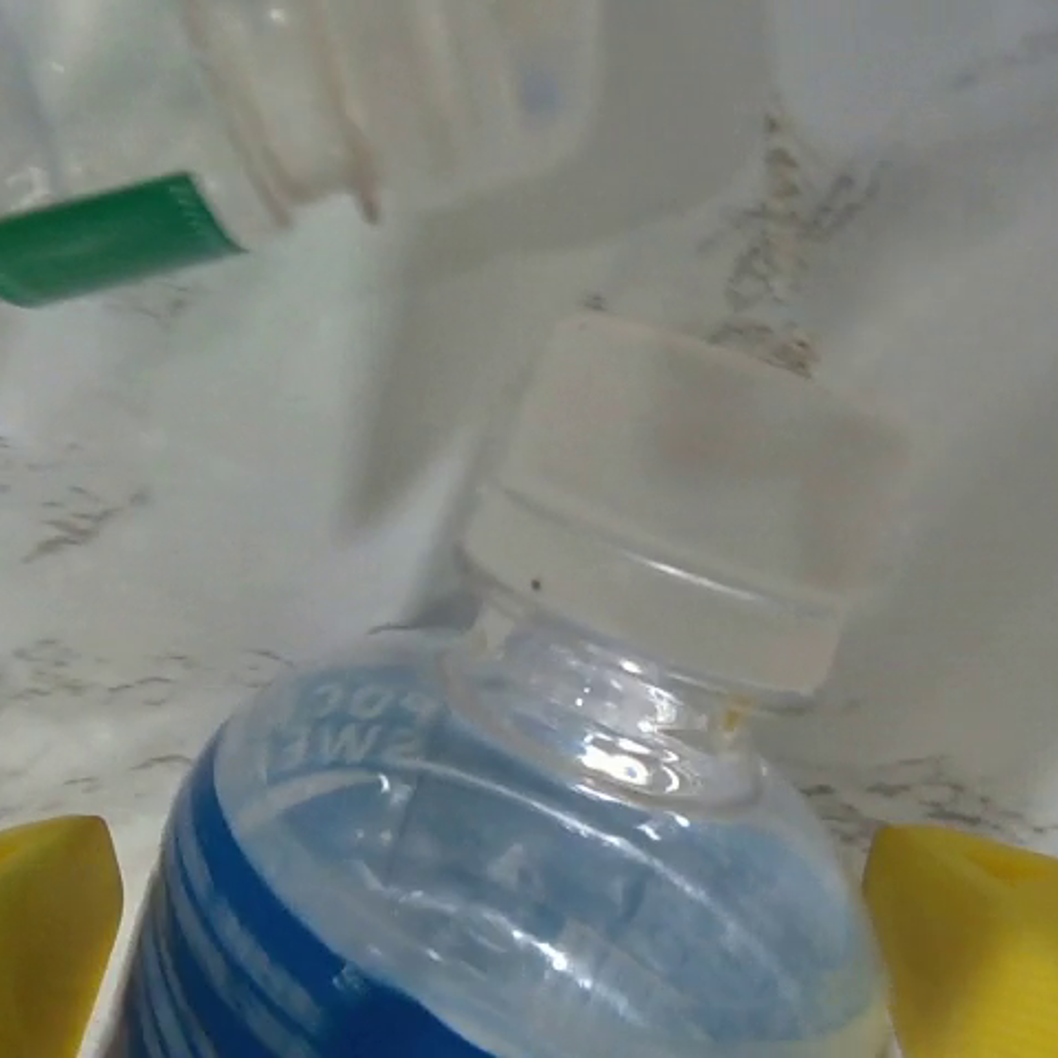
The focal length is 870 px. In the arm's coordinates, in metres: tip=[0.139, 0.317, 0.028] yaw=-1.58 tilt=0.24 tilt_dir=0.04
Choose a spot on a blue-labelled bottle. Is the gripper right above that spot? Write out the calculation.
Blue-labelled bottle: at (510, 882)
Going straight down, the gripper lands at: (492, 870)
Gap right in the image ≈ 0.002 m
Gap up in the image ≈ 0.007 m
Image right, in the arm's axes = (cos(yaw), sin(yaw)) = (cos(-1.58), sin(-1.58)) = (-0.009, -1.000)
Image up, in the arm's axes = (-sin(yaw), cos(yaw)) = (1.000, -0.009)
Move = gap right × image right + gap up × image up = 0.002 × (-0.009, -1.000) + 0.007 × (1.000, -0.009) = (0.007, -0.002) m
New position = tip + move = (0.139, 0.317) + (0.007, -0.002) = (0.146, 0.315) m
Distance to move = √(0.007² + (-0.002)²) = 0.007 m
Lined up (within 0.02 m)? 0.007 < 0.02, so yes
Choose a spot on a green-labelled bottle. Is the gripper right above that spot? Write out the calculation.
Green-labelled bottle: at (69, 241)
Going straight down, the gripper lands at: (492, 870)
Gap right in the image ≈ -0.030 m
Gap up in the image ≈ 0.062 m
Image right, in the arm's axes = (cos(yaw), sin(yaw)) = (cos(-1.58), sin(-1.58)) = (-0.009, -1.000)
Image up, in the arm's axes = (-sin(yaw), cos(yaw)) = (1.000, -0.009)
Move = gap right × image right + gap up × image up = -0.030 × (-0.009, -1.000) + 0.062 × (1.000, -0.009) = (0.062, 0.029) m
New position = tip + move = (0.139, 0.317) + (0.062, 0.029) = (0.201, 0.346) m
Distance to move = √(0.062² + 0.029²) = 0.068 m
Lined up (within 0.02 m)? 0.068 ≥ 0.02, so no
